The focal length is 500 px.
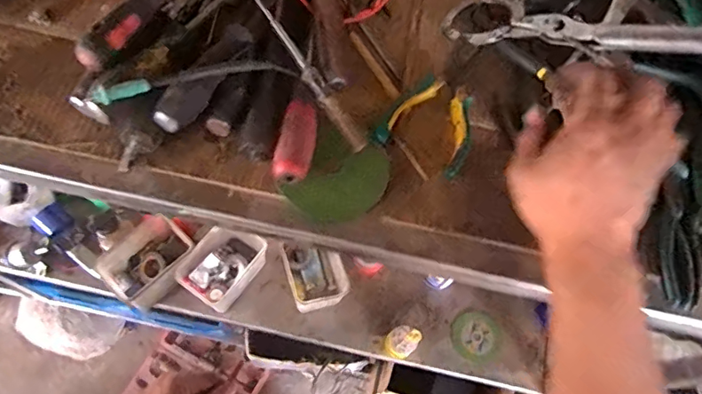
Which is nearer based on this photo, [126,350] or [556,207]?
[556,207]

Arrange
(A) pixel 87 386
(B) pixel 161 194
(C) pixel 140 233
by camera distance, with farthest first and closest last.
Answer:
(A) pixel 87 386, (C) pixel 140 233, (B) pixel 161 194

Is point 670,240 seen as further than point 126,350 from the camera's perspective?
No

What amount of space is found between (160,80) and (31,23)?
0.608 feet

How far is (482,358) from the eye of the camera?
0.974 m

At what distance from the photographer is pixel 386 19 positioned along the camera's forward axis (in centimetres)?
52.7

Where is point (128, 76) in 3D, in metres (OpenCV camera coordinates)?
(-0.174, -0.093, 0.393)

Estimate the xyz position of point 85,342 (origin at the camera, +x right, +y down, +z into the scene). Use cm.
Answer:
(-71.7, 39.3, 130.8)

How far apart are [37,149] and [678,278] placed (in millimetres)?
561

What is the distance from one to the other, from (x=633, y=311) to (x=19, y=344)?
60.92 inches

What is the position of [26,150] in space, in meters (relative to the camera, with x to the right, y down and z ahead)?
(-0.284, -0.040, 0.432)

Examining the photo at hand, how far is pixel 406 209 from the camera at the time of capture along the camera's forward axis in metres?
0.444

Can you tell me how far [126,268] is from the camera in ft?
3.079

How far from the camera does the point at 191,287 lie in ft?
2.935

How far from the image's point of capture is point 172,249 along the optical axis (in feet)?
3.157

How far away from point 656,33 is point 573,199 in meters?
0.209

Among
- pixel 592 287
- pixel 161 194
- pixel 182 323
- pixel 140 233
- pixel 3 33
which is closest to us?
pixel 592 287

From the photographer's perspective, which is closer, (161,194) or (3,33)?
(161,194)

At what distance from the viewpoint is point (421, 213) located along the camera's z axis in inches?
17.41

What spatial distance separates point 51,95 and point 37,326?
1.139 metres

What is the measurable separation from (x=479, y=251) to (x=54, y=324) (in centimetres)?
126.1

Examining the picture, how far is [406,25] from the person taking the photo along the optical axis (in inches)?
20.99

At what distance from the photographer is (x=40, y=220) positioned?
3.002ft
